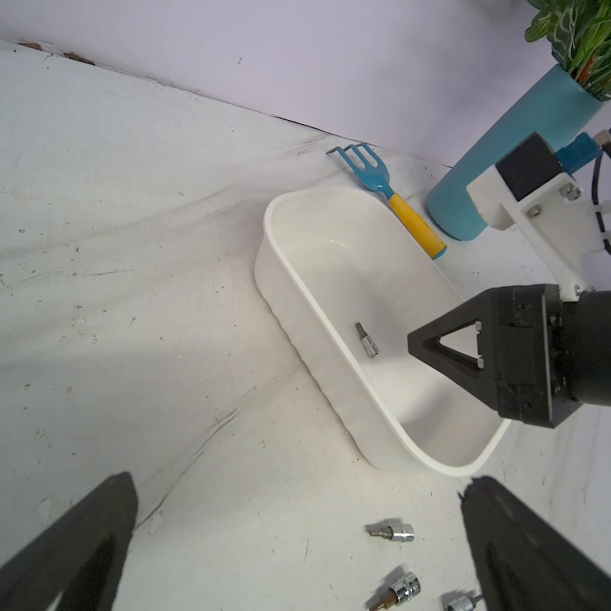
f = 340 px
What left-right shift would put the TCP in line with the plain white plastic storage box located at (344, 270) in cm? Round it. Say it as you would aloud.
four centimetres to the right

